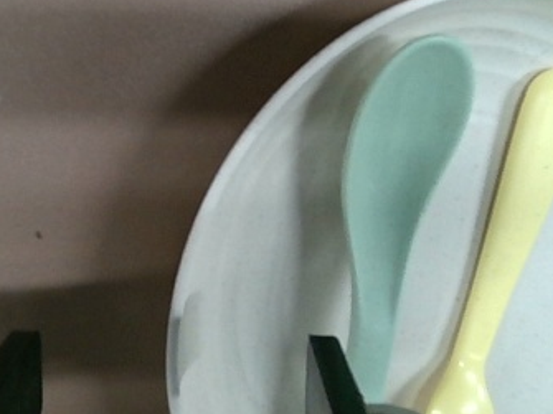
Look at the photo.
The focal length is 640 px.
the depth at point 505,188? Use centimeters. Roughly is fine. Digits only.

22

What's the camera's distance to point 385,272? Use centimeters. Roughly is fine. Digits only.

19

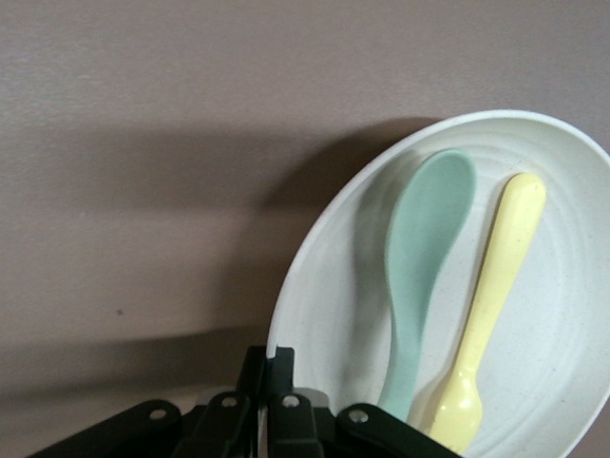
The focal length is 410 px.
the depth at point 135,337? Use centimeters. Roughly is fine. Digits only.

16

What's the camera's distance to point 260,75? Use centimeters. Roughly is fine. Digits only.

15

